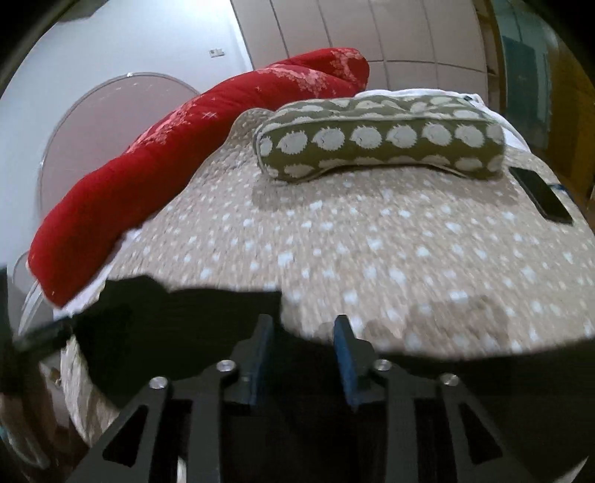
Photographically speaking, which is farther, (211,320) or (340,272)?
(340,272)

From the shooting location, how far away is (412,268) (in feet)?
0.616

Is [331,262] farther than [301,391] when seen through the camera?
Yes

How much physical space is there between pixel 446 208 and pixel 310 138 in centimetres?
19.7

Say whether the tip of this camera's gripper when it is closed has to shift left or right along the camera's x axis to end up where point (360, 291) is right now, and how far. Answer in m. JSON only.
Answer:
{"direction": "right", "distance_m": 0.050}

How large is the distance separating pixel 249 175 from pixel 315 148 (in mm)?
188

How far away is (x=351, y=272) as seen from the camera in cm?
20.2

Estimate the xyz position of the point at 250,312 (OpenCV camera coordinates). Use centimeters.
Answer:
(-3.9, 3.9, 17.8)

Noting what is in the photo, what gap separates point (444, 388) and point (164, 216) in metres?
0.472

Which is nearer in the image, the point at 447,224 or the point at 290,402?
the point at 290,402

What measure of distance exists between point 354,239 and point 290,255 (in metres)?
0.067

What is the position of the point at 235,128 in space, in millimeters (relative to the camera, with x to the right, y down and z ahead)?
(-152, -326, 470)

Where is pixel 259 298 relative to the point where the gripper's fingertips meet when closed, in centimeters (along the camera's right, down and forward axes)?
(-3.4, -0.7, 5.9)

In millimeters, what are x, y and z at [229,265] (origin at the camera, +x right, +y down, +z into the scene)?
(-78, 2, 250)

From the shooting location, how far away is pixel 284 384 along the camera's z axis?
13.4cm

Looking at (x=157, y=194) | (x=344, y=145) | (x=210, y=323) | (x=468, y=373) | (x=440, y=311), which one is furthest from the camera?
(x=157, y=194)

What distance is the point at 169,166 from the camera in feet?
1.326

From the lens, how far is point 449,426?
0.042 metres

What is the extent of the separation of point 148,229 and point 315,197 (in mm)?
315

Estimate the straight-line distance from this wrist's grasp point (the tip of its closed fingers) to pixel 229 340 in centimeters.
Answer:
6.5

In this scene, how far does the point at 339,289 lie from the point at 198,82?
1.916 m

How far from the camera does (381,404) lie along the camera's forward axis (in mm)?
61

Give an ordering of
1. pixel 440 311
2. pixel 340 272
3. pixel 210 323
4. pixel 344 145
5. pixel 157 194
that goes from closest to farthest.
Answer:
1. pixel 440 311
2. pixel 210 323
3. pixel 340 272
4. pixel 344 145
5. pixel 157 194

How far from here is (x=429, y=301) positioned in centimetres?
16.1

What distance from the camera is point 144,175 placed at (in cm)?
37.3

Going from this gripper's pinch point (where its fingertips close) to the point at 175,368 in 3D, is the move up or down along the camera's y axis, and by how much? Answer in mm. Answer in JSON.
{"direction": "down", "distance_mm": 46}

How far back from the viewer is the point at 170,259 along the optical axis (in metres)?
0.289
